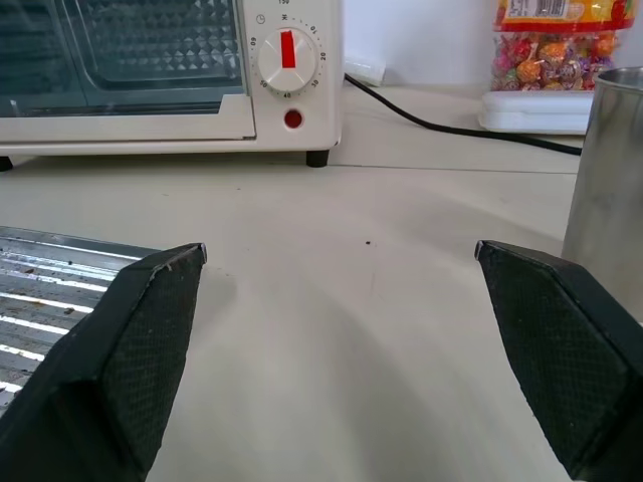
Q: How far does the cup at (607, 191) sit from the spot at pixel (230, 362)?
A: around 5.8 inches
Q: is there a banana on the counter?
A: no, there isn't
Q: Which one is closer up, the cup at (607, 191) or the spot at pixel (512, 219)?
A: the cup at (607, 191)
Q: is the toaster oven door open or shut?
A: the toaster oven door is shut.
Q: Estimate the distance between the camera and the spot at pixel (191, 248).
A: around 3.6 inches
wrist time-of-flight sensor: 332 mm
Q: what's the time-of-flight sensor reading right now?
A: the wrist time-of-flight sensor reads 332 mm.
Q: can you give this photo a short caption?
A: gripper over a white countertop by a toaster oven
